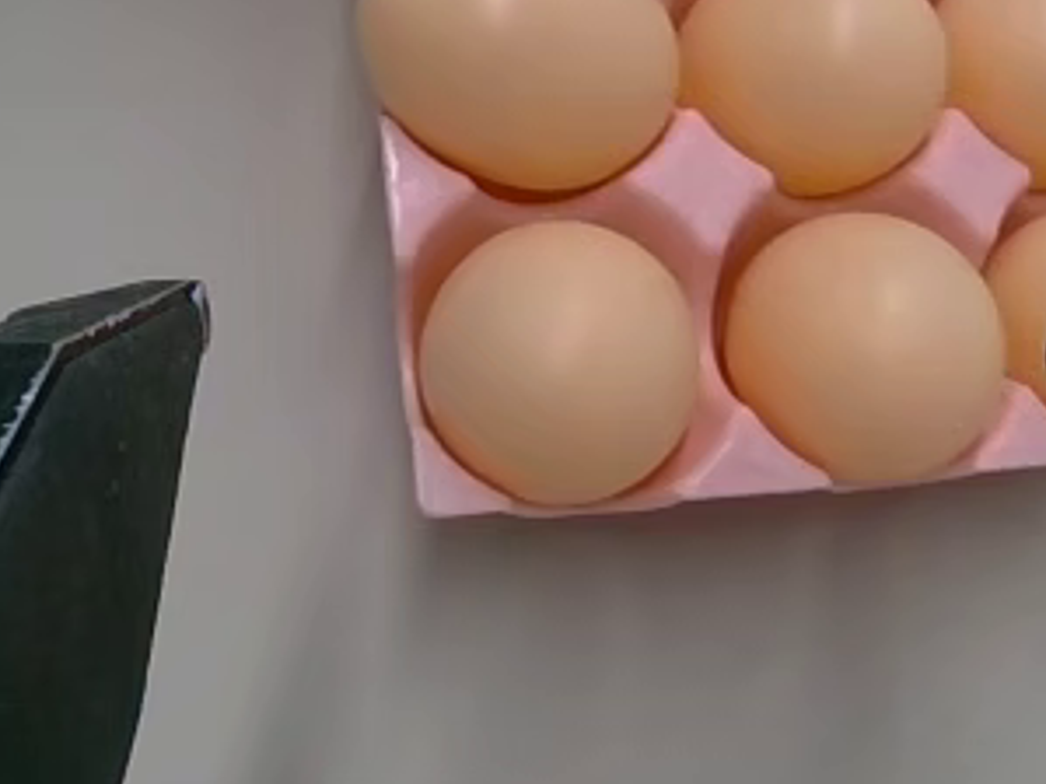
What would you say the width of the pale orange egg seen at 858,323 is?
[A] 40 mm
[B] 69 mm
Answer: [A]
